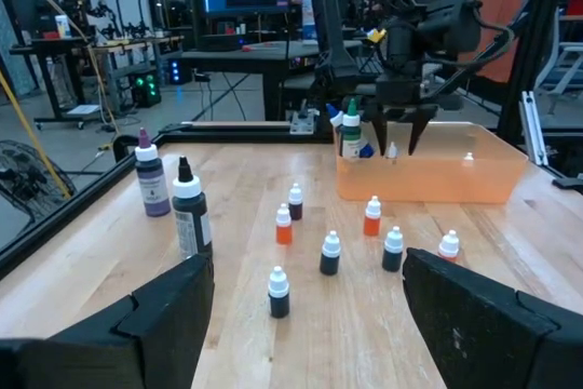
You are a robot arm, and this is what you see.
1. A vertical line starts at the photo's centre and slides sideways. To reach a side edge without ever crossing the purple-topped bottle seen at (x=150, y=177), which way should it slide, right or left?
Right.
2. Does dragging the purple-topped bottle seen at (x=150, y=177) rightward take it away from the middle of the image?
No.
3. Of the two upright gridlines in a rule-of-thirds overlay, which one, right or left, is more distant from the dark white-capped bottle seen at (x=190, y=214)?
Right.
